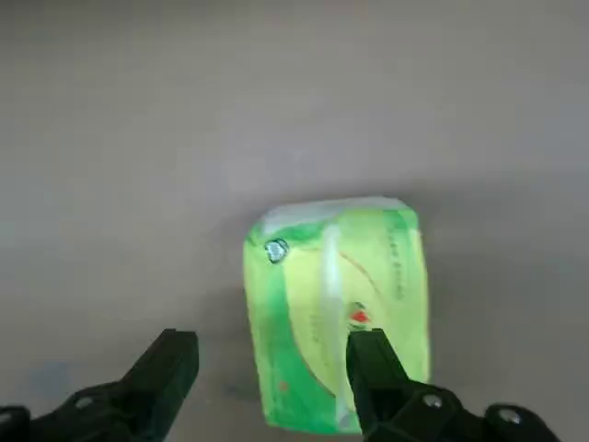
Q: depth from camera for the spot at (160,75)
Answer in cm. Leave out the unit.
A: 25.8
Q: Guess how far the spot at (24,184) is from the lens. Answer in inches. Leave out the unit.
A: 10.9
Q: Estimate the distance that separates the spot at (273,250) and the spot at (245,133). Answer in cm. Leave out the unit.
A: 9.6
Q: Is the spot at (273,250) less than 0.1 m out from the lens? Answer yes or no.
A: no
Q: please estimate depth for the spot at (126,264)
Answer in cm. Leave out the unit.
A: 27.4
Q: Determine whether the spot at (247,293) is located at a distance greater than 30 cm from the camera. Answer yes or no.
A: no
